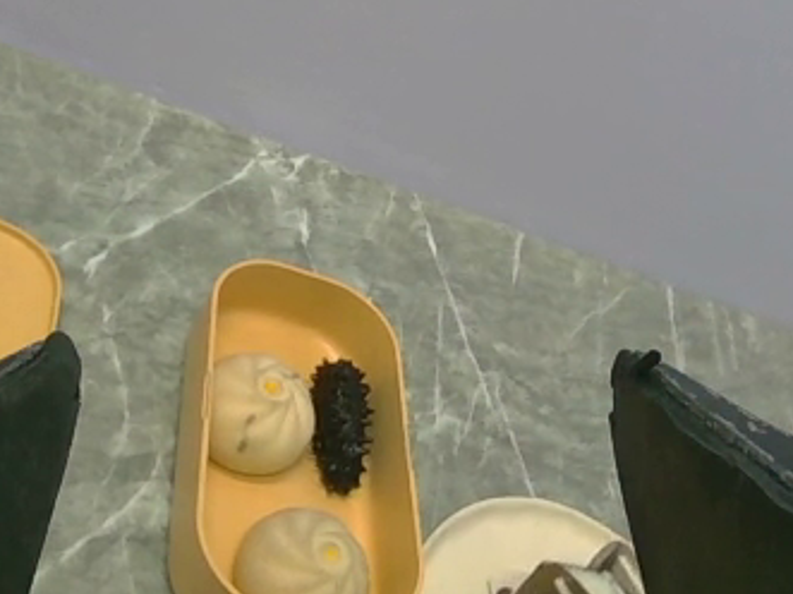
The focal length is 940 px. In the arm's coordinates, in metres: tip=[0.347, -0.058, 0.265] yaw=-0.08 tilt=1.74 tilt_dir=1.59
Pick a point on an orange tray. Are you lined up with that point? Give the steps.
Orange tray: pixel (291, 468)
Spot straight below the gripper: below the image
Error right in the image ≈ 0.088 m
Error up in the image ≈ 0.177 m
Image right, in the arm's axes = (cos(yaw), sin(yaw)) = (cos(-0.08), sin(-0.08)) = (0.997, -0.080)
Image up, in the arm's axes = (-sin(yaw), cos(yaw)) = (0.080, 0.997)
Move = error right × image right + error up × image up = 0.088 × (0.997, -0.080) + 0.177 × (0.080, 0.997) = (0.102, 0.169) m
Target = tip + move = (0.347, -0.058) + (0.102, 0.169) = (0.449, 0.111) m
Distance to move = √(0.102² + 0.169²) = 0.197 m
Lined up (within 0.02 m)? 0.197 ≥ 0.02, so no
